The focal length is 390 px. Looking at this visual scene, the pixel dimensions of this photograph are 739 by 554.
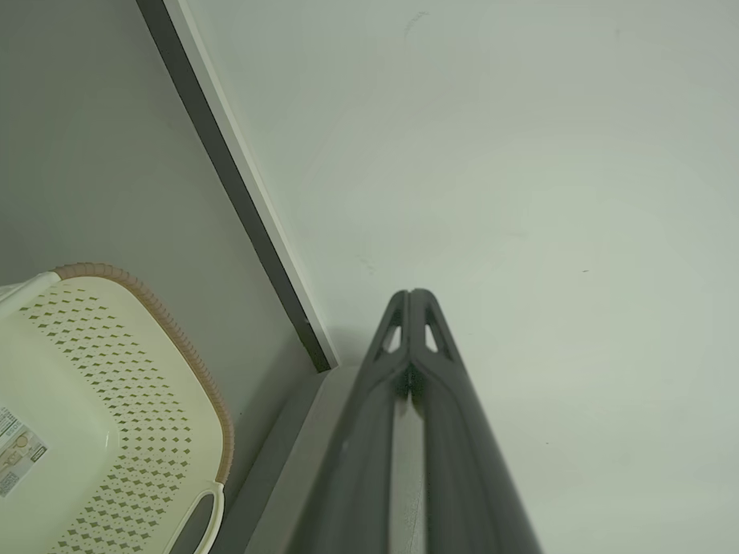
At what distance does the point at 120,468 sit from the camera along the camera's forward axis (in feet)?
1.50

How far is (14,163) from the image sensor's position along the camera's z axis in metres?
0.41

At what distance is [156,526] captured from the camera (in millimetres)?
401

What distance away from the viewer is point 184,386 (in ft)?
1.52

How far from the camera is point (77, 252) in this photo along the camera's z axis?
470 mm

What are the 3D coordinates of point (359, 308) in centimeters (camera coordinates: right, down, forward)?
(-1.9, 6.1, 76.4)

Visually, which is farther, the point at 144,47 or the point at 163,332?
the point at 144,47

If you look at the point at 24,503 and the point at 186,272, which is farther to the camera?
the point at 186,272

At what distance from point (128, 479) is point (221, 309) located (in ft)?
0.98

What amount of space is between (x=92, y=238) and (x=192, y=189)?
0.625 ft

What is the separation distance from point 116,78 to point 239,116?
5.99 inches

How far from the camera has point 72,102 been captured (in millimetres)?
467

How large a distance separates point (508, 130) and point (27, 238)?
561 millimetres

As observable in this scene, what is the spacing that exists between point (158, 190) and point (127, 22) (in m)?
0.22

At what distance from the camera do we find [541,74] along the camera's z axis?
46.1cm

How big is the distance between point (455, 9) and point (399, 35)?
0.07m

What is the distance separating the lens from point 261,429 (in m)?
0.69

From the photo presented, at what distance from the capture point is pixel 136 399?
0.47 metres

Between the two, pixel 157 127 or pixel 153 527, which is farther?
pixel 157 127

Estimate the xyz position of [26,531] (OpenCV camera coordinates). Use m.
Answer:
(-0.336, 0.250, 0.379)

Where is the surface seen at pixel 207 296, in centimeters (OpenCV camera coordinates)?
(-26.4, 3.2, 66.2)
